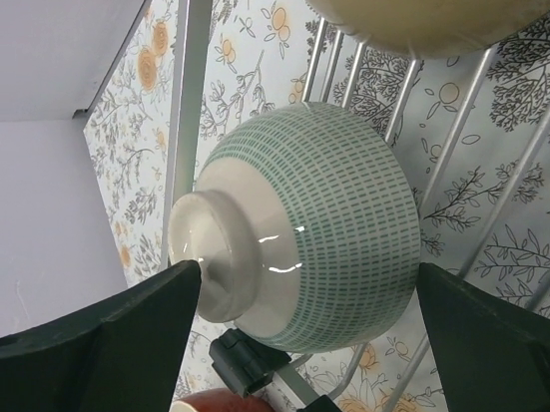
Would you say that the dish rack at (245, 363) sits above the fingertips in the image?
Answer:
No
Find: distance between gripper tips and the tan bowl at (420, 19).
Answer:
9 centimeters
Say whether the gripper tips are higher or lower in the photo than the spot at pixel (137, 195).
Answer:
Lower
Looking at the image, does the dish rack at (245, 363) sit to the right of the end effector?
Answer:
No
